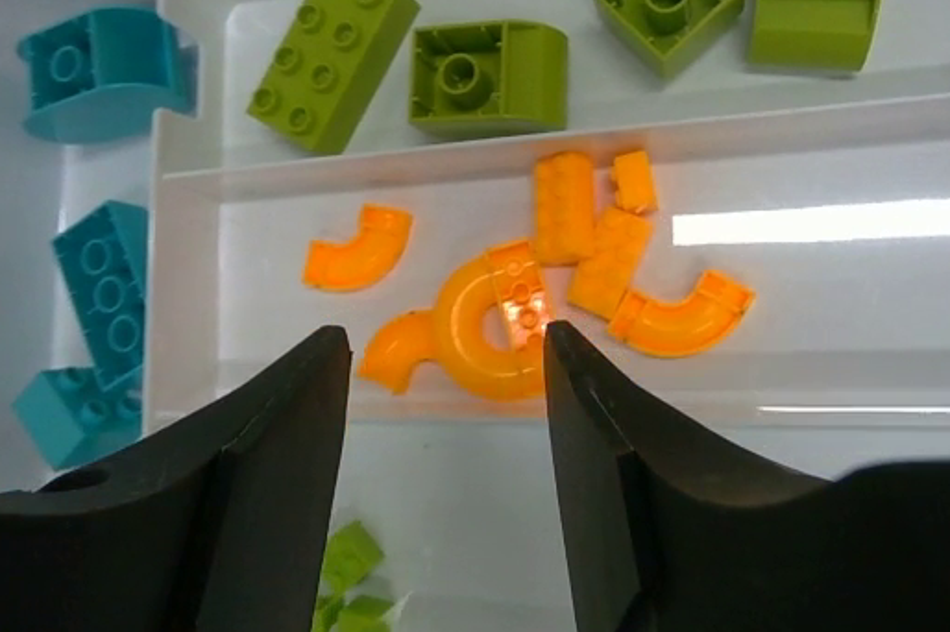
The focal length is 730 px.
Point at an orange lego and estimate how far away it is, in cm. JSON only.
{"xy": [682, 328], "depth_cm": 21.3}
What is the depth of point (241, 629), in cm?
8.2
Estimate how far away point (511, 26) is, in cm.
22.5
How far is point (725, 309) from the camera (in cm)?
21.0
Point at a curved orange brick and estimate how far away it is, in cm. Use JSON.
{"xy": [350, 267], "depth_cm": 24.9}
